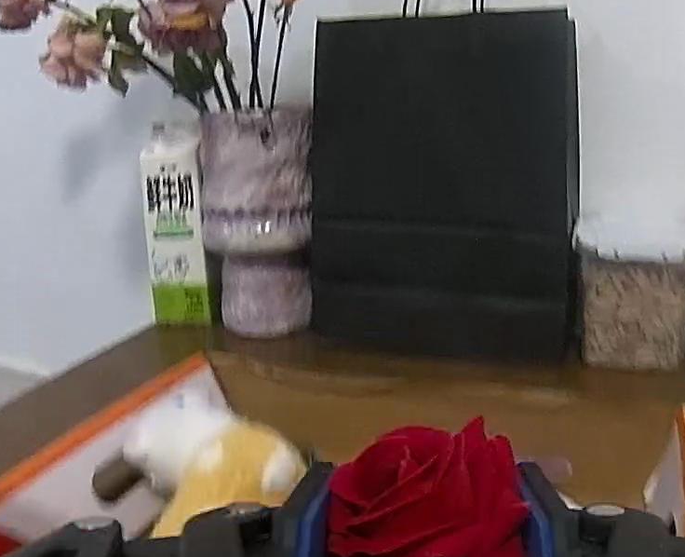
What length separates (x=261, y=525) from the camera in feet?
0.33

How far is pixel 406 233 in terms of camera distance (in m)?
0.65

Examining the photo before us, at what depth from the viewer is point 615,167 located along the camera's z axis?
659 mm

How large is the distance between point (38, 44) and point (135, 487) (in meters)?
0.80

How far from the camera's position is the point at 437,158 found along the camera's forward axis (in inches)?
24.55

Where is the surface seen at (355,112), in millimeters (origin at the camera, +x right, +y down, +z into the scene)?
(10, -158, 649)

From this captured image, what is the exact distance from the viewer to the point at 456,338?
647mm

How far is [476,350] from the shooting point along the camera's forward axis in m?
0.64

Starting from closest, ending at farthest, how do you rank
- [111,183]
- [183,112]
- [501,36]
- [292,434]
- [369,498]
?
[369,498] < [292,434] < [501,36] < [183,112] < [111,183]

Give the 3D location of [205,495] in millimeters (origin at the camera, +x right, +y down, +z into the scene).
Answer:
(-70, 106, 328)

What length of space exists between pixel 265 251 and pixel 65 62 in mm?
285

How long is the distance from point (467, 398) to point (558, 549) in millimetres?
330

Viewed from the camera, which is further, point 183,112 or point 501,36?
point 183,112

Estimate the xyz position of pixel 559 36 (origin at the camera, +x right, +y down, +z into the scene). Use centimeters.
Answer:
(18.0, -20.8, 54.4)

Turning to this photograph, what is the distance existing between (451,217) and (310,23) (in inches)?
11.89

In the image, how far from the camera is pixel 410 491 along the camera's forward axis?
0.12 m

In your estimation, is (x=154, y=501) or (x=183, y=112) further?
(x=183, y=112)

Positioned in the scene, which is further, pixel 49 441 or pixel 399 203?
pixel 399 203

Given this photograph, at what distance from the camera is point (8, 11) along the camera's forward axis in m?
0.67

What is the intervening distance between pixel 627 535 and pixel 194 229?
72.6 cm

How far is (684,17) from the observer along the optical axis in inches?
23.31

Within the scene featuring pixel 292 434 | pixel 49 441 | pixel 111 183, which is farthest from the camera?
pixel 111 183

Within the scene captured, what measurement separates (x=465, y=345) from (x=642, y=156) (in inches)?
10.37
